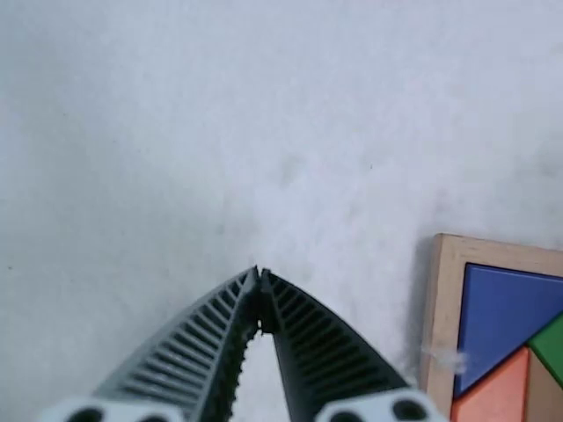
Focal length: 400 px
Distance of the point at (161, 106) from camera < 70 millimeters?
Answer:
nope
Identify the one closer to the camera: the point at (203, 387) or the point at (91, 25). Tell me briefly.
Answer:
The point at (203, 387), it seems.
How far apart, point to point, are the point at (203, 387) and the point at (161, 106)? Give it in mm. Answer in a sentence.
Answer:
My estimate is 117 millimeters.
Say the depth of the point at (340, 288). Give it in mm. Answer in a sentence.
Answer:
The depth is 153 millimeters.
